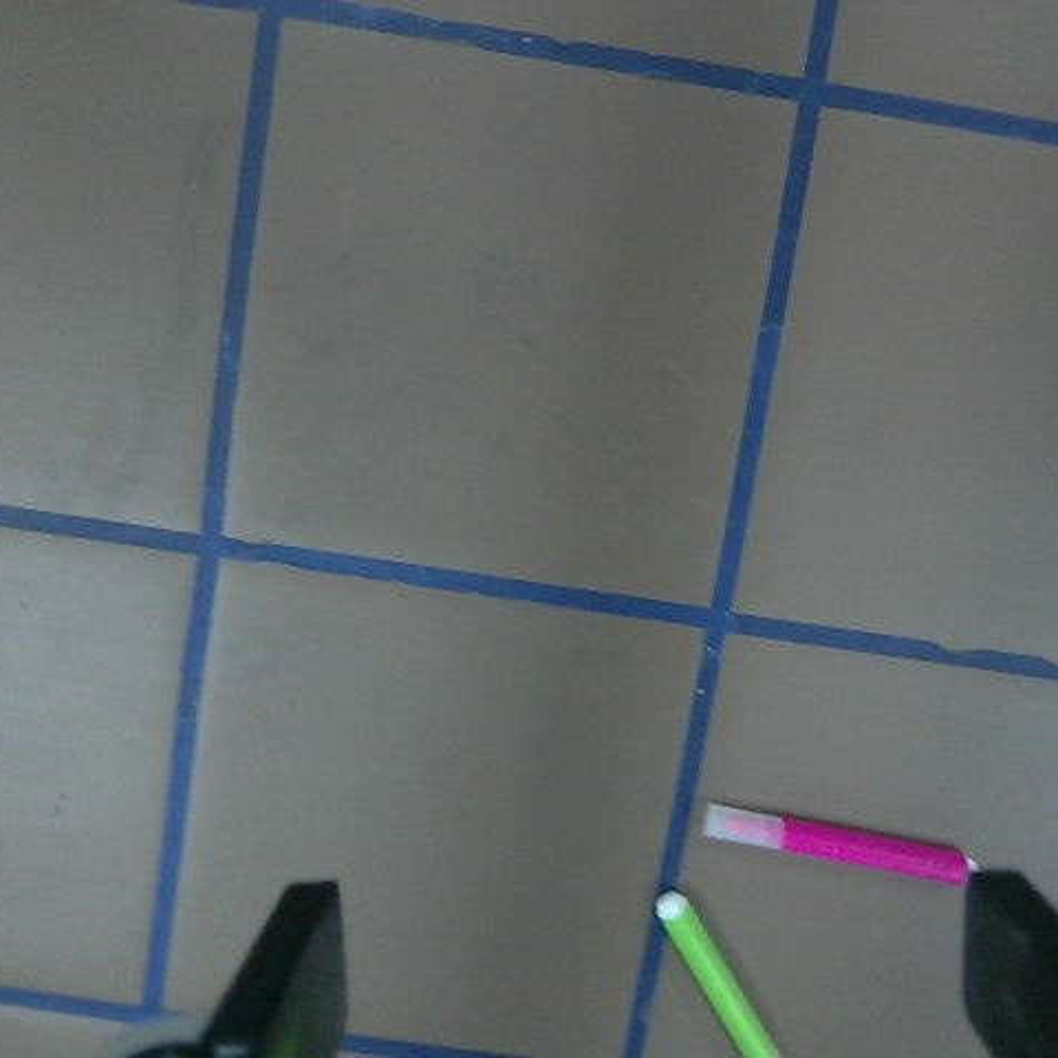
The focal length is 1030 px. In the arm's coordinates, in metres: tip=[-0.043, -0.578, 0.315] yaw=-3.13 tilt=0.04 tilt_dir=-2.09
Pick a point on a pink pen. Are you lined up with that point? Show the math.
Pink pen: at (871, 849)
Going straight down, the gripper lands at: (584, 601)
Offset right in the image ≈ 0.135 m
Offset up in the image ≈ -0.123 m
Image right, in the arm's axes = (cos(yaw), sin(yaw)) = (cos(-3.13), sin(-3.13)) = (-1.000, -0.012)
Image up, in the arm's axes = (-sin(yaw), cos(yaw)) = (0.012, -1.000)
Move = offset right × image right + offset up × image up = 0.135 × (-1.000, -0.012) + (-0.123) × (0.012, -1.000) = (-0.136, 0.121) m
Target = tip + move = (-0.043, -0.578) + (-0.136, 0.121) = (-0.179, -0.457) m
Length of the move = √((-0.136)² + 0.121²) = 0.182 m
Lined up (within 0.02 m)? 0.182 ≥ 0.02, so no
